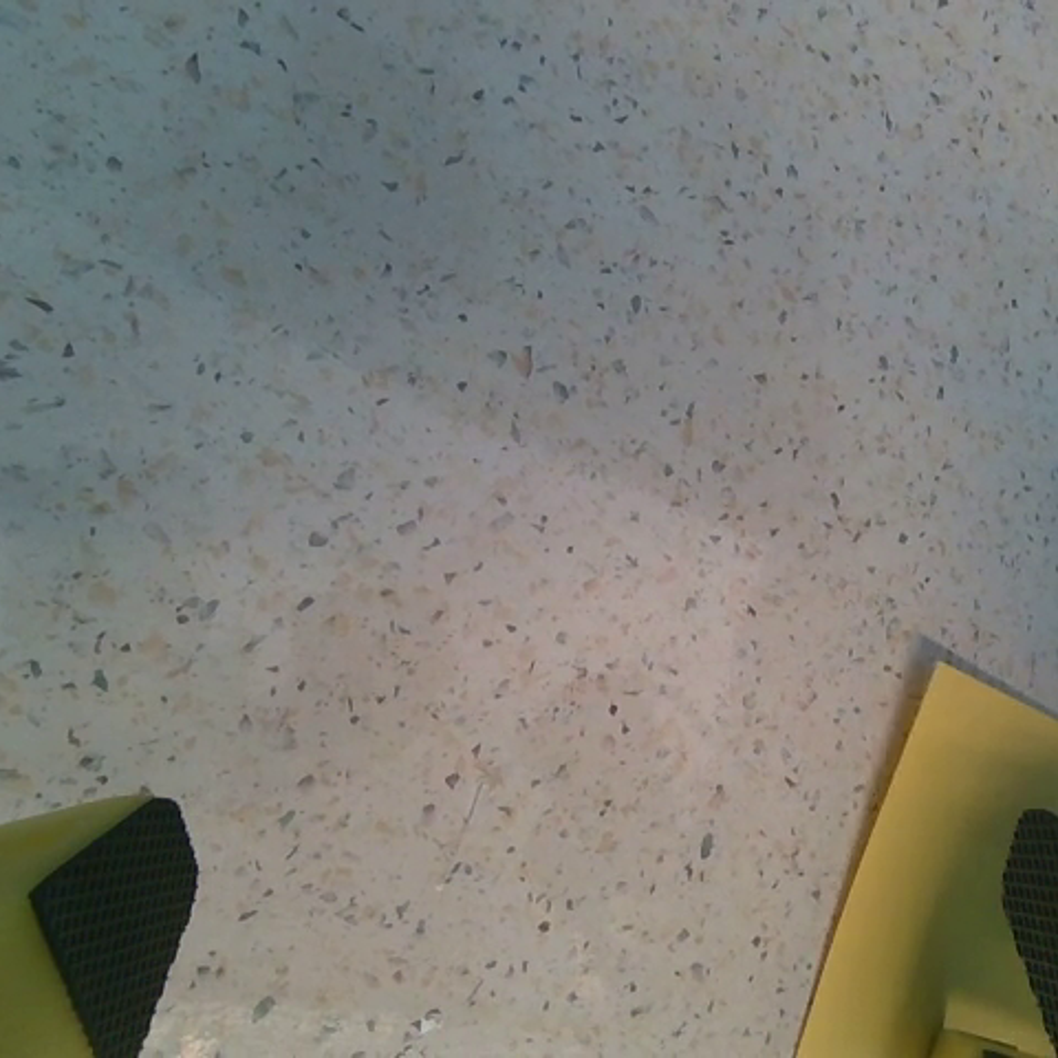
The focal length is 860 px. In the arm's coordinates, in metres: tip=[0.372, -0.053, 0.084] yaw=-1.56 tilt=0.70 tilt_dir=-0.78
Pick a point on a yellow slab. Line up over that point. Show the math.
Yellow slab: pixel (922, 959)
Spot straight below the gripper: (393, 712)
Error right in the image ≈ 0.143 m
Error up in the image ≈ -0.083 m
Image right, in the arm's axes = (cos(yaw), sin(yaw)) = (cos(-1.56), sin(-1.56)) = (0.011, -1.000)
Image up, in the arm's axes = (-sin(yaw), cos(yaw)) = (1.000, 0.011)
Move = error right × image right + error up × image up = 0.143 × (0.011, -1.000) + (-0.083) × (1.000, 0.011) = (-0.081, -0.144) m
Goal = tip + move = (0.372, -0.053) + (-0.081, -0.144) = (0.291, -0.197) m
Distance to move = √((-0.081)² + (-0.144)²) = 0.165 m
Lined up already (within 0.02 m)? 0.165 ≥ 0.02, so no
